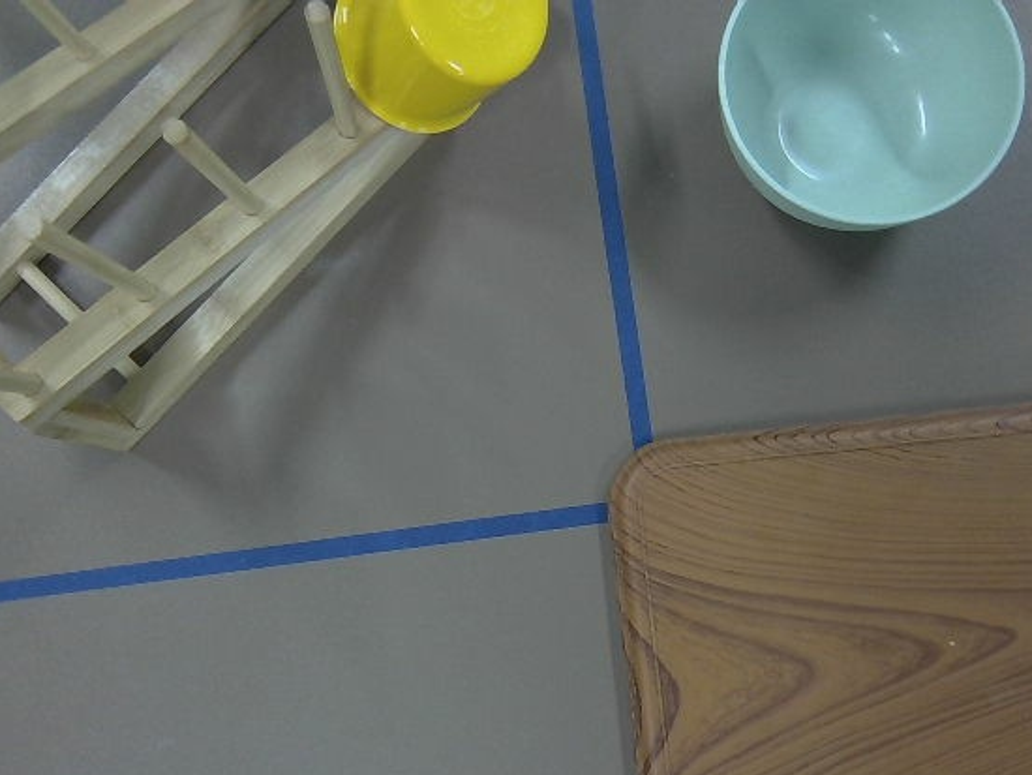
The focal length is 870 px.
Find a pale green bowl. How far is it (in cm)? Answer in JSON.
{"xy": [871, 102], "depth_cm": 43.6}
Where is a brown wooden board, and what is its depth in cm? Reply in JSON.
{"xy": [875, 637], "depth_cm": 41.2}
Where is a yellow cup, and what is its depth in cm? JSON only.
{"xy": [441, 59], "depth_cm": 33.9}
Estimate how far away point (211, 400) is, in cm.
44.0
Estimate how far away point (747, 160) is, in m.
0.384
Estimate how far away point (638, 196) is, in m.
0.443
